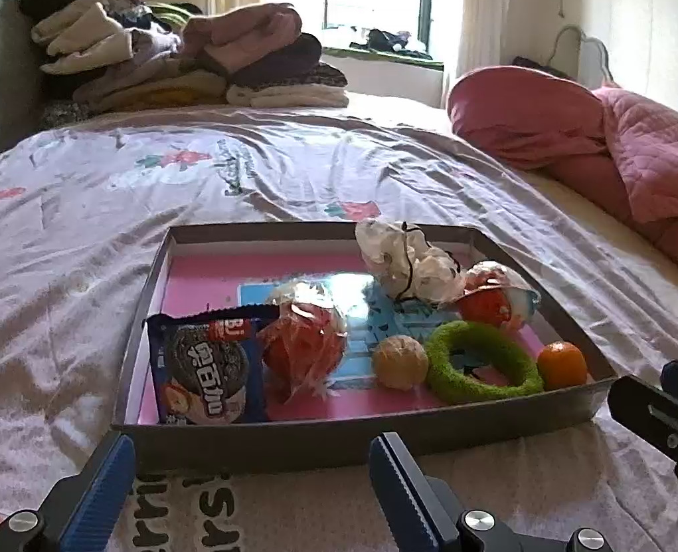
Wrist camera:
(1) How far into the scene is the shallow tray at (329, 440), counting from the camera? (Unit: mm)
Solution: 177 millimetres or so.
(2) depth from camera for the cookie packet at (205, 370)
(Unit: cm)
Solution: Approximately 18.1 centimetres.
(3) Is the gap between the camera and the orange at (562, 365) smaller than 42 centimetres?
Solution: Yes.
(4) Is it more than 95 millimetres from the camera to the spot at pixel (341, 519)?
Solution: Yes.
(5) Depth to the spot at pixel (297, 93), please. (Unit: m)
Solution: Its depth is about 1.175 metres.
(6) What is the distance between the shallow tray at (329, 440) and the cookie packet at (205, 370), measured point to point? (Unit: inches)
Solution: The distance is about 2.6 inches.
